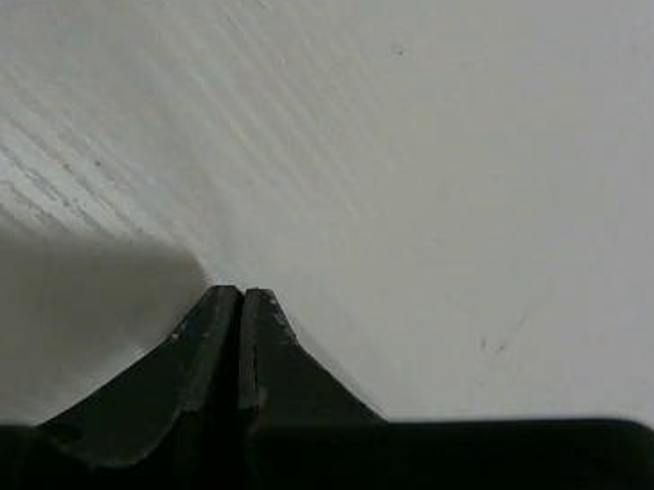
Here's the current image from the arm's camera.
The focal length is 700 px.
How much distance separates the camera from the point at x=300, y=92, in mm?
Its depth is about 166 mm.
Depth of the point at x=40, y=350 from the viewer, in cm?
About 13.5 cm from the camera.
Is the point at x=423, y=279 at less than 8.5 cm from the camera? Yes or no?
no
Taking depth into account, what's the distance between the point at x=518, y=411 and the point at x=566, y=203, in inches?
Somewhere around 3.0 in.
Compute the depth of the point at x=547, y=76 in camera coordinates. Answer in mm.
234 mm, roughly.
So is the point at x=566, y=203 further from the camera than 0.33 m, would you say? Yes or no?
no
